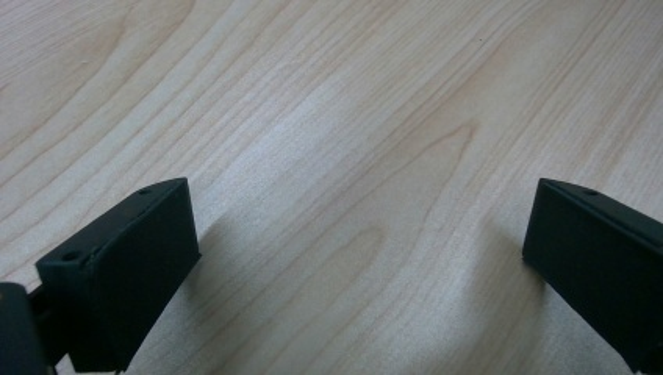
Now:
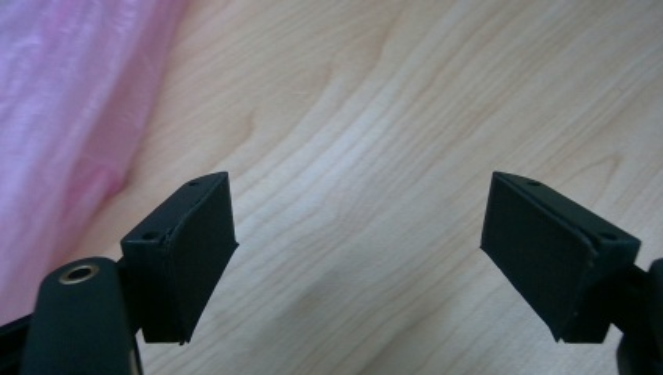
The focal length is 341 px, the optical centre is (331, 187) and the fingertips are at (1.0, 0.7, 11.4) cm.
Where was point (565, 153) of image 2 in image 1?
[412, 124]
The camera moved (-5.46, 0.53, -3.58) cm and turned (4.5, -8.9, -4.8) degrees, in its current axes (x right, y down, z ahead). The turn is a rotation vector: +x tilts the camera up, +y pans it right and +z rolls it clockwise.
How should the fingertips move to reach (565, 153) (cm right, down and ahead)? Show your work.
Match in image 1: (412, 124)
Lens distortion: small
Corrected for the turn = (412, 124) rotated by (-4.5, 8.9, 4.8) degrees = (473, 158)
Parallax in x = 473 − 565 = -92 px
Pixels from centre = 473 − 331 = 142 px
Depth = (focal length × move right − pixels from centre × move ahead) ÷ parallax = (341 × (-5.46) − 142 × (-3.58)) ÷ (-92) = (-1861.86 − (-508.36)) ÷ (-92) = -1353.5 ÷ (-92) = 14.7 cm
Right of the camera = (x − centre x) × depth ÷ focal length = (565 − 331) × 14.7 ÷ 341 = 10.1 cm
Down from the camera = (y − centre y) × depth ÷ focal length = (153 − 187) × 14.7 ÷ 341 = -1.5 cm
From the fingertips = (right, down, depth) − fingertips = (10.1, -1.5, 14.7) − (1.0, 0.7, 11.4) = (9.1, -2.2, 3.3) cm
If I closed now, would that point be between the fingertips? no
